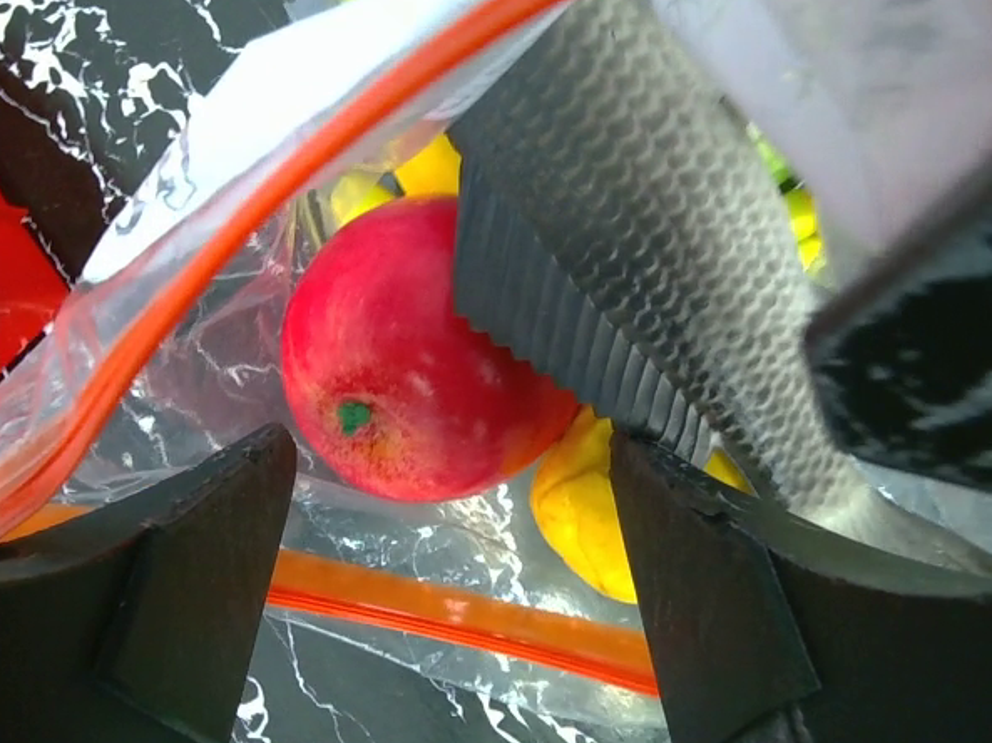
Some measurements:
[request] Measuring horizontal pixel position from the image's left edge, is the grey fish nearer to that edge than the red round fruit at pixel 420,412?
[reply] no
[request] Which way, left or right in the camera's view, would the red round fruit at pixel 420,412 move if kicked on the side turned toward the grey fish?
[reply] left
